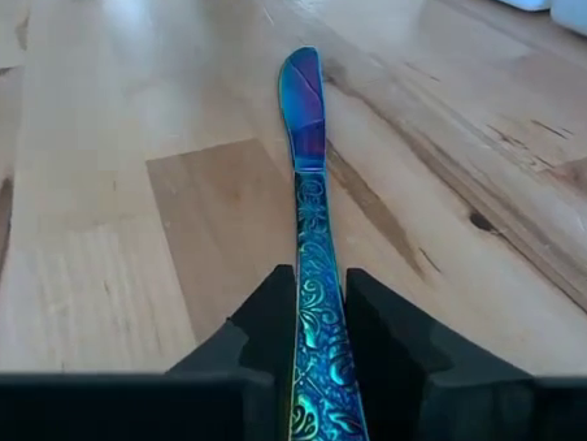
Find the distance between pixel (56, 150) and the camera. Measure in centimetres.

15.1cm

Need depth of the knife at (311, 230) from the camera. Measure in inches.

4.6in

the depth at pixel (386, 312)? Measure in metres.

0.080m

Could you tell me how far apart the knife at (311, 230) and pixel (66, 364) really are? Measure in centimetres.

6.9cm

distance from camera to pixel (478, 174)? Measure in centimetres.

15.1cm

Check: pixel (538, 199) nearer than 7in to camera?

Yep

